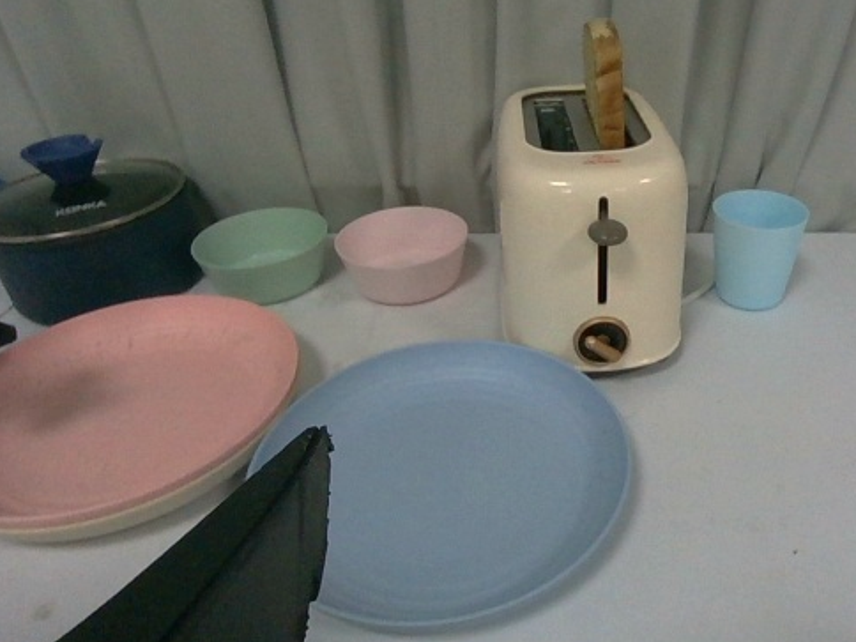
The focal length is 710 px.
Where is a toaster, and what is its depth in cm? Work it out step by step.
Pixel: (591, 216)
Endpoints: (499, 228), (685, 228)
Span in pixels = 685 - 499 = 186 px
Physical span ≈ 12.5 cm
Distance from the camera = focal length * physical span / span in pixels = 710 * 12.5 / 186 = 47.7 cm
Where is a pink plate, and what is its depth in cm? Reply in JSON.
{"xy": [128, 407], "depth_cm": 48.9}
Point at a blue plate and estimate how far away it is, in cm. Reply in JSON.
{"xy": [481, 467], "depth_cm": 43.8}
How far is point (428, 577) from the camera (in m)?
0.37
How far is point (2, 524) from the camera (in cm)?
37.2
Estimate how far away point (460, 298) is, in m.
0.62
